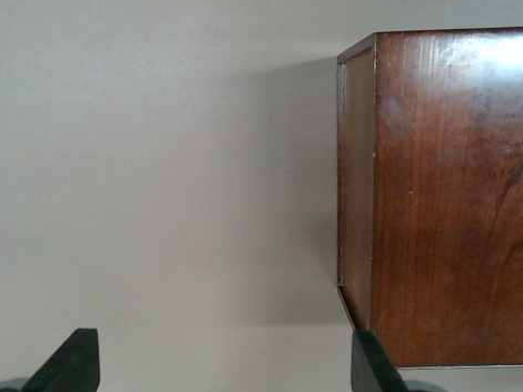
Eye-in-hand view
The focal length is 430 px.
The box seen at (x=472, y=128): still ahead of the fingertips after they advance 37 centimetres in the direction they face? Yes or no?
No.

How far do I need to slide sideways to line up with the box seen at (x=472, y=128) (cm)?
21.9 centimetres to the right, roughly.

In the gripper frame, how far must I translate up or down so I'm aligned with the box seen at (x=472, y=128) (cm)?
Go 9.8 centimetres up.

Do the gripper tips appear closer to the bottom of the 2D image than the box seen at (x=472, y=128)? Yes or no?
Yes.

